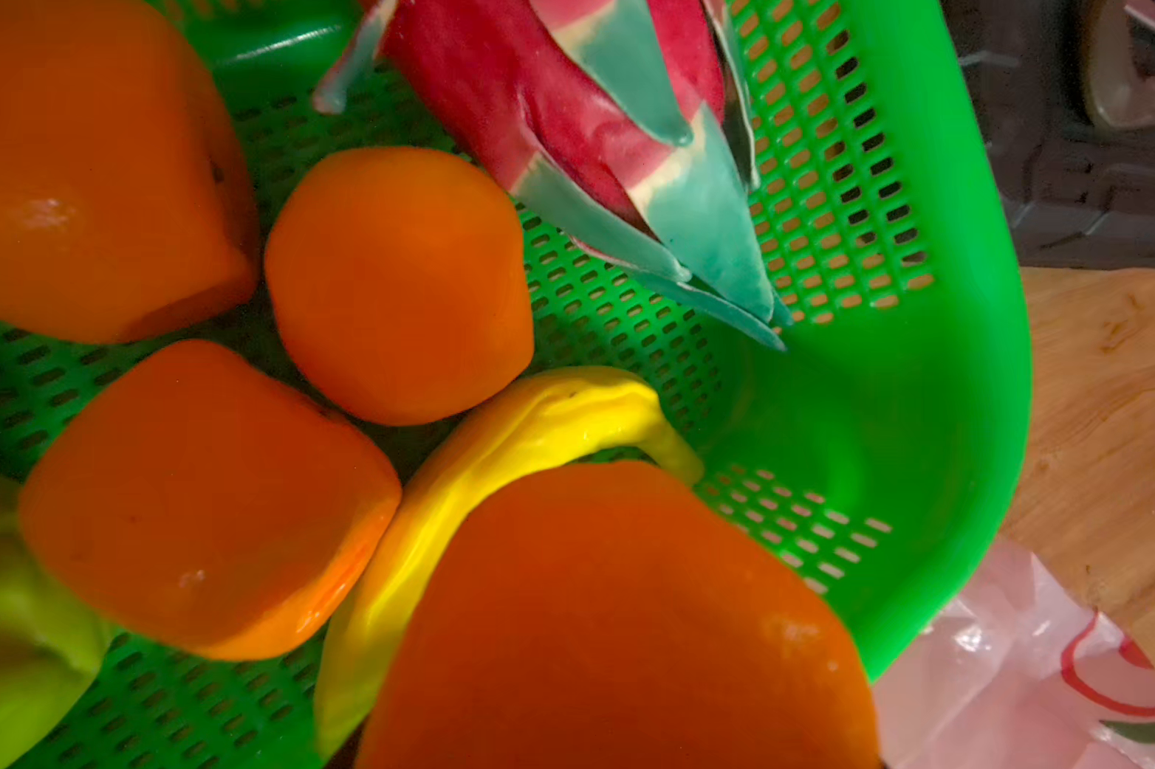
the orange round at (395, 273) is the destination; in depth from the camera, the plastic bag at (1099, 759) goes closer
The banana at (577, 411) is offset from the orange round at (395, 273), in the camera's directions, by 0.044 meters right, 0.033 meters down and 0.040 meters forward.
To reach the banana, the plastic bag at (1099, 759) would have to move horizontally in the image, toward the left.
